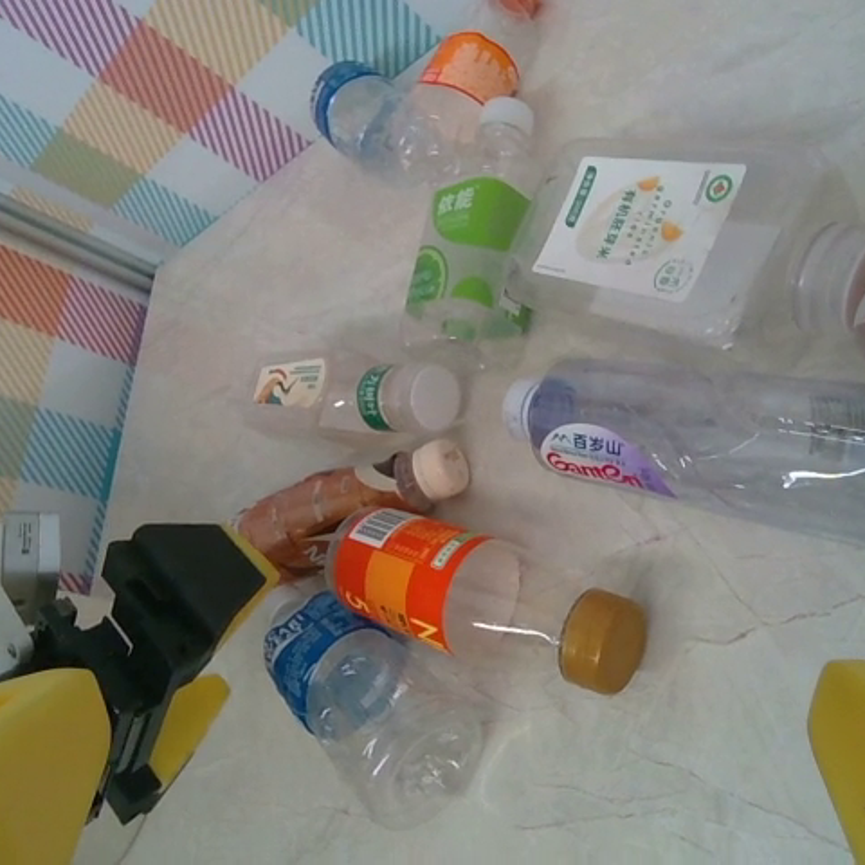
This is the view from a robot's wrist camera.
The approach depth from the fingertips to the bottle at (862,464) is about 127 millimeters.
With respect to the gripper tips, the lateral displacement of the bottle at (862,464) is 130 millimeters right.
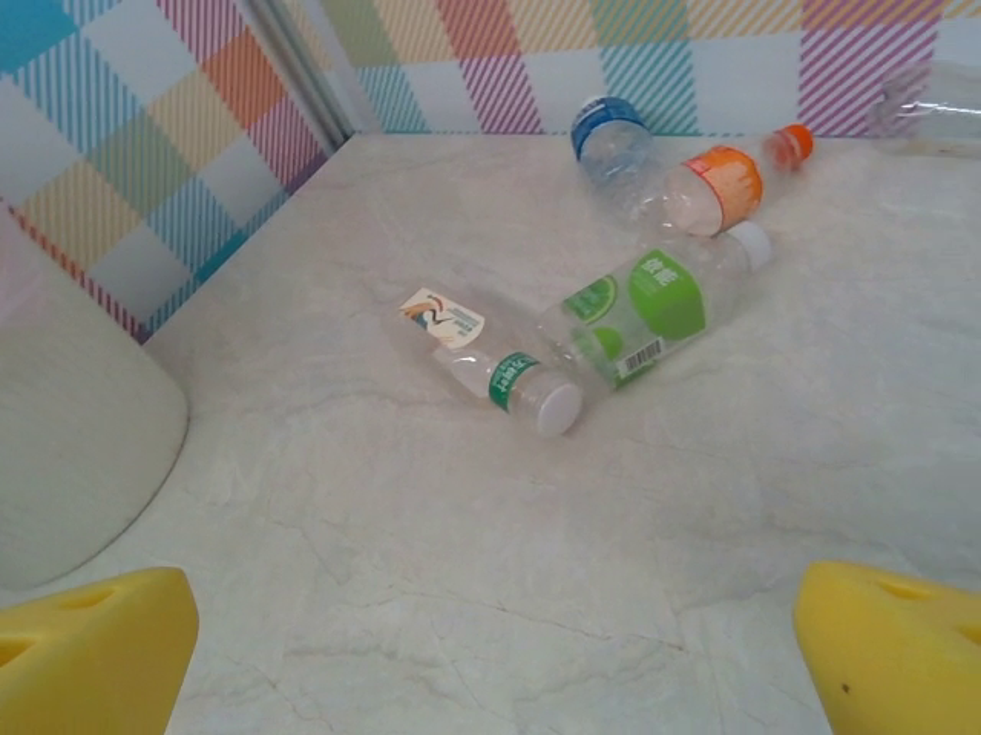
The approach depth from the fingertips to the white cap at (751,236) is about 324 millimeters.
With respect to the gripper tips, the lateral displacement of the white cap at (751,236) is 173 millimeters right.
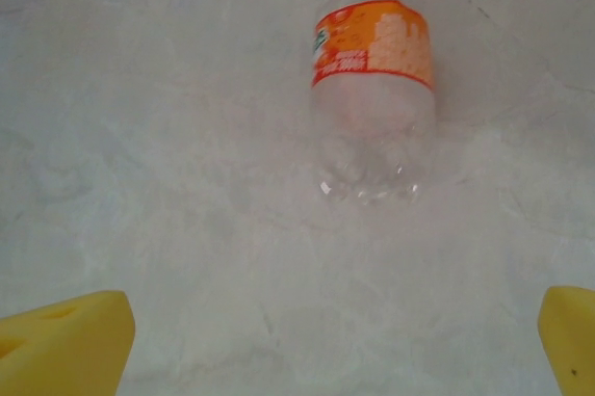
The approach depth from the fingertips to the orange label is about 115 millimeters.
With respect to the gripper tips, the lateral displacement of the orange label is 19 millimeters right.
